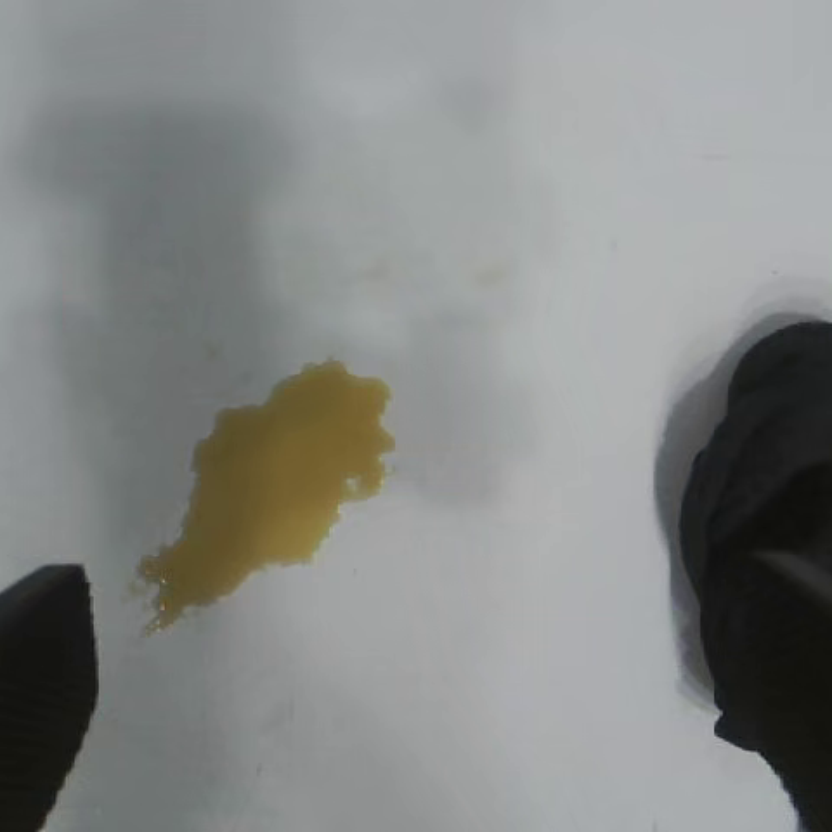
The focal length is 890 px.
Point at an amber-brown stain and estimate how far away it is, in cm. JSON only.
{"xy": [278, 467], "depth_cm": 30.7}
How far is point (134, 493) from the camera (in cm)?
32.0
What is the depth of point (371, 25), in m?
0.30
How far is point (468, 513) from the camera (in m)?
0.29
